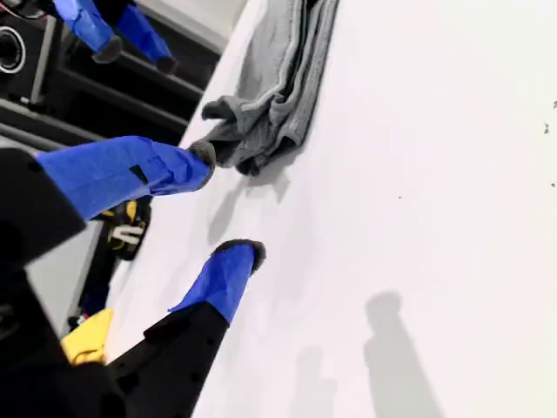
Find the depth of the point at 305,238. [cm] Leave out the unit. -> 25.2
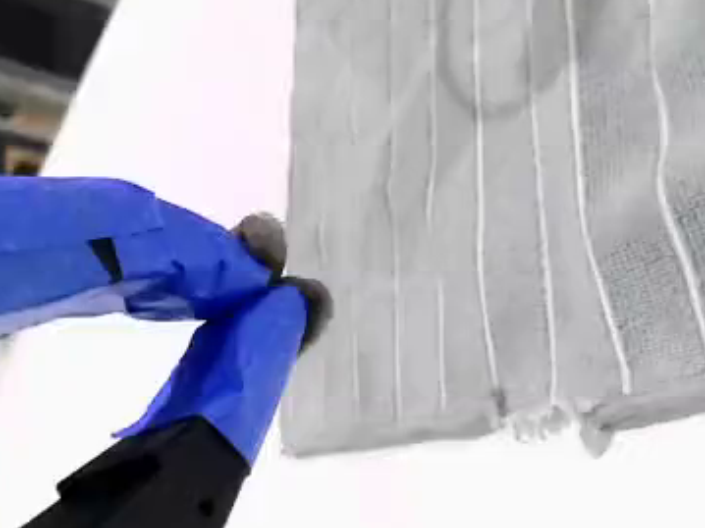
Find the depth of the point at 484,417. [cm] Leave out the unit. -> 27.1
